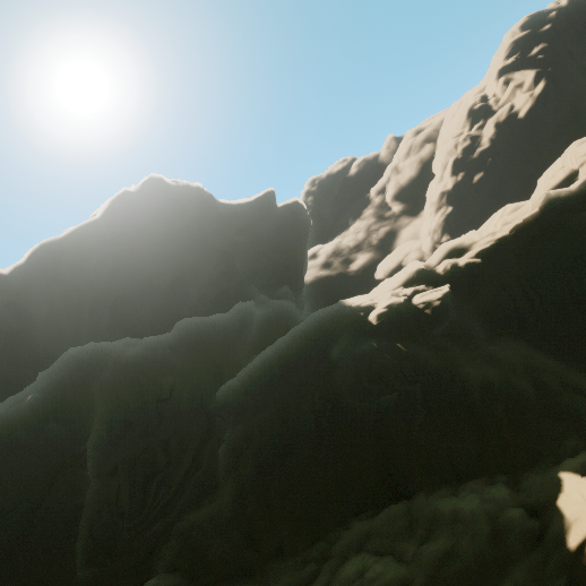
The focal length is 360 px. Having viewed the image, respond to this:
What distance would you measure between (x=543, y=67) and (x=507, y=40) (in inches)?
513

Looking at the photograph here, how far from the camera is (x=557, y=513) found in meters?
10.6

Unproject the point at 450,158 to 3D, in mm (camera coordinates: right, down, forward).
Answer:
(28054, -23886, 67411)

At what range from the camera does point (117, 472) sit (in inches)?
676

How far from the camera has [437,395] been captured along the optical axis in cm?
1613

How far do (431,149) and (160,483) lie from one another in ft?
275

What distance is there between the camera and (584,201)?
69.8 feet

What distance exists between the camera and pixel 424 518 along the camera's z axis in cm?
1295

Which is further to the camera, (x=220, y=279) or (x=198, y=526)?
(x=220, y=279)

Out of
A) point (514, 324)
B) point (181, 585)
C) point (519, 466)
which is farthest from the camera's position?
point (514, 324)

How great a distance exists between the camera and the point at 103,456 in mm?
16841

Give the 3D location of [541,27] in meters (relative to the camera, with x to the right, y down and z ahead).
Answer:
(39.56, -42.38, 61.75)

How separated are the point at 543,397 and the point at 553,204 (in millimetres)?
11952

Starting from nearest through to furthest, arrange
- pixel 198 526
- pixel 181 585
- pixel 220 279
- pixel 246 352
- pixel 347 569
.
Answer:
1. pixel 347 569
2. pixel 181 585
3. pixel 198 526
4. pixel 246 352
5. pixel 220 279

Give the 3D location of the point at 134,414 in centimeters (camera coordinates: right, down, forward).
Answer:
(-825, 631, 1808)

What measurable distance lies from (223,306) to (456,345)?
26.5 metres

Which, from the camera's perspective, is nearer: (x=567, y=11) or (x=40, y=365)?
(x=40, y=365)

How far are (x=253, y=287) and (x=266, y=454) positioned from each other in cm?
2534

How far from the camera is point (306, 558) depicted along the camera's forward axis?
47.7ft

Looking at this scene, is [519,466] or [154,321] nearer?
[519,466]

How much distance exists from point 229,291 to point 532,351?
30.5m

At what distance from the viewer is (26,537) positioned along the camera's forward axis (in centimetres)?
1667

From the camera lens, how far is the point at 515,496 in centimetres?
1196
